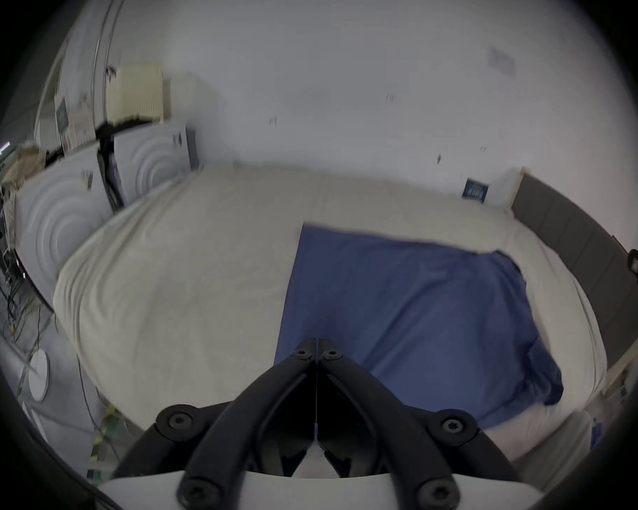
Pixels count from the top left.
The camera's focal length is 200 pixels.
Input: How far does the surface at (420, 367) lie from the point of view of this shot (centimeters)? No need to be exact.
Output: 24 centimeters.
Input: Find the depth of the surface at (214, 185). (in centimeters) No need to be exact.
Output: 72 centimeters.
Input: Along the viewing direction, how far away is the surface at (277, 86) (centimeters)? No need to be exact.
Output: 85 centimeters.
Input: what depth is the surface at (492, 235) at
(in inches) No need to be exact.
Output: 23 inches.
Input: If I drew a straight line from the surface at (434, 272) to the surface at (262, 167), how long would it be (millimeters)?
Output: 930 millimeters.
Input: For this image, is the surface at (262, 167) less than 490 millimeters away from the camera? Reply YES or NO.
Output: NO.
